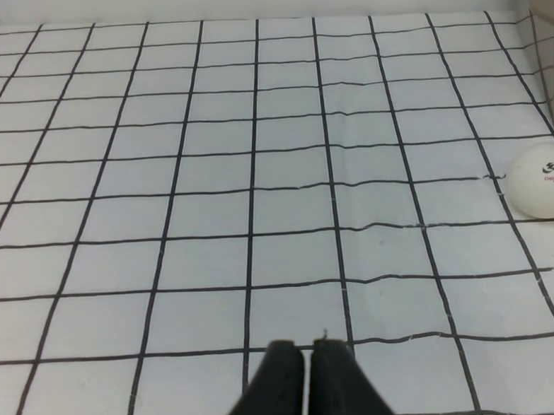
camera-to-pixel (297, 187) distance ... 14.6 inches
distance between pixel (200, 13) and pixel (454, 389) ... 16.0 inches
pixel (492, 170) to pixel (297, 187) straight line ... 4.6 inches
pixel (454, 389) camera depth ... 10.3 inches
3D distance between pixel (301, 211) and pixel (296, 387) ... 10.4 inches
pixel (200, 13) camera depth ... 21.9 inches
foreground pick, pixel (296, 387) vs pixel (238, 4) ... pixel (296, 387)
